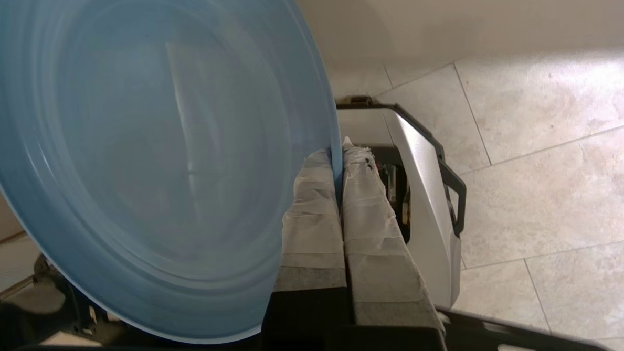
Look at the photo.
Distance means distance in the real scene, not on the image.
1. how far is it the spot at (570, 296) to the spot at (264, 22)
They're about 133.5 cm apart.
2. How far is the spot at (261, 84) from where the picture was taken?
It's roughly 15.8 cm from the lens.
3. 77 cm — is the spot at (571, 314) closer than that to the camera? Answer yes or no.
no
